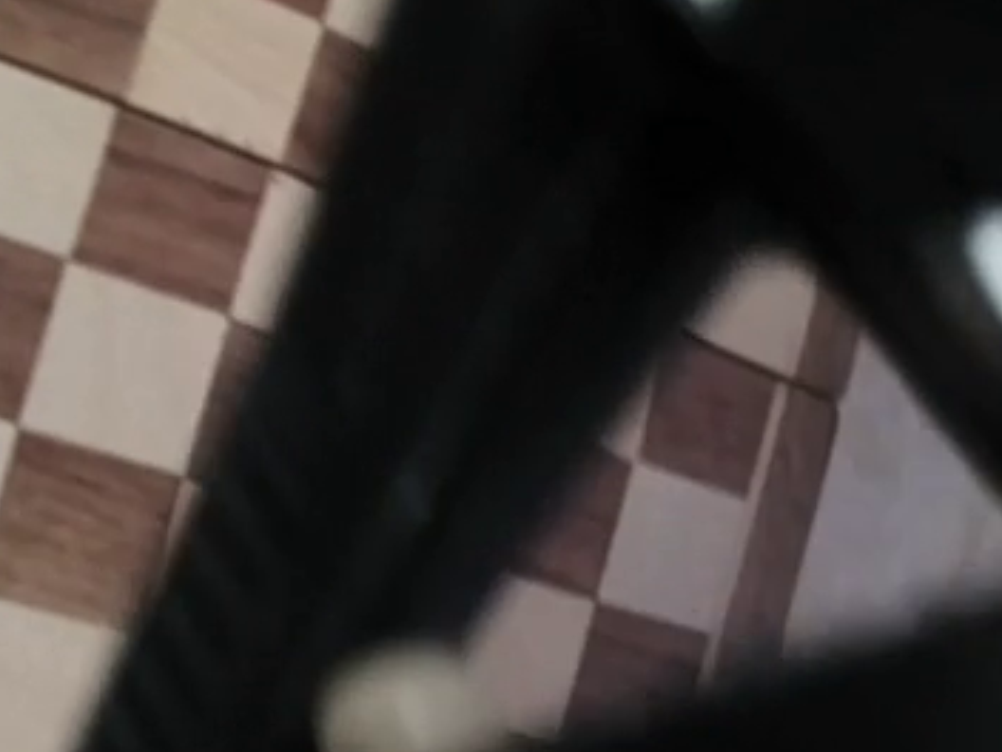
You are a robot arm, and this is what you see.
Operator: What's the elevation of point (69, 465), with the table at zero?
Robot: around 0.000 m
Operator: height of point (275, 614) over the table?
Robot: around 0.178 m
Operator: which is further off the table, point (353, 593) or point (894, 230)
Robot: point (894, 230)
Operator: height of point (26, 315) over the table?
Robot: around 0.000 m
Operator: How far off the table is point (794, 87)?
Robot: around 0.204 m
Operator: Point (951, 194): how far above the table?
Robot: around 0.211 m
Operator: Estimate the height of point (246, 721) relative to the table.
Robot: around 0.176 m
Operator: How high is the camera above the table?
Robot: around 0.251 m
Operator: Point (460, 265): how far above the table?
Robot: around 0.183 m
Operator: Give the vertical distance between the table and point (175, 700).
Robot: around 0.173 m
